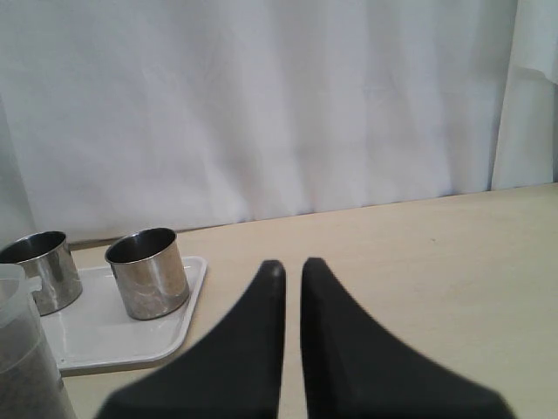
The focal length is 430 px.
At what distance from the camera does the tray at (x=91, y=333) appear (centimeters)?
roughly 49.9 centimeters
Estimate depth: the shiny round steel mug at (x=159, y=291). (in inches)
roughly 19.9 inches
